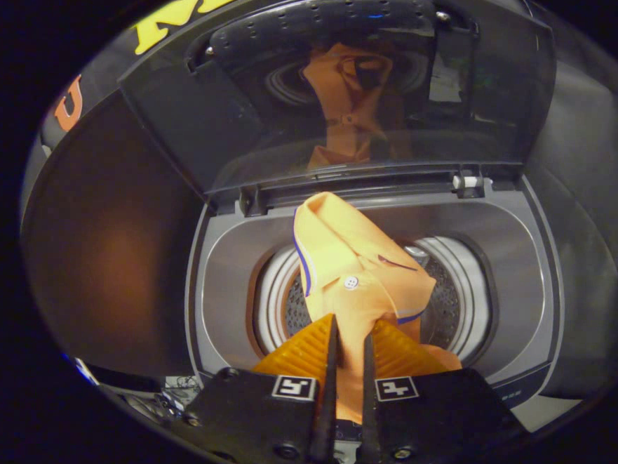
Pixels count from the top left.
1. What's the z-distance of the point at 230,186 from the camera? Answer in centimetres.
about 24.0 cm
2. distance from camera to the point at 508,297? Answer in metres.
about 0.159 m
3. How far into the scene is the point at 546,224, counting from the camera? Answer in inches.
about 5.0 in
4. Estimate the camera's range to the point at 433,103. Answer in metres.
about 0.133 m
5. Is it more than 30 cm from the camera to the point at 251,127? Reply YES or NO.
NO
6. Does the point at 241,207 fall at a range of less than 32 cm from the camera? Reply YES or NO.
YES
